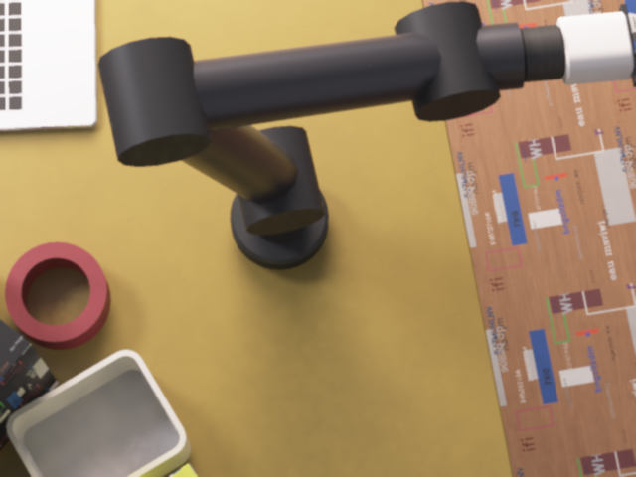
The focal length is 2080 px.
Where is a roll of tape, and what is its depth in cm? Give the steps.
Position in the image: (46, 262)
Endpoints: (28, 250), (87, 340)
Span in pixels = sqrt((87 - 28)**2 + (340 - 250)**2) = 108 px
Physical span ~ 11.8 cm
Depth = focal length * physical span / span in pixels = 2080 * 11.8 / 108 = 227.3 cm
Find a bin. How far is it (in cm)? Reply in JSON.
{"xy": [101, 425], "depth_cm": 229.0}
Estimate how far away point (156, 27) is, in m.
2.404
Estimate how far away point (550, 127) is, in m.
3.132
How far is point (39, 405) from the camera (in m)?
2.219
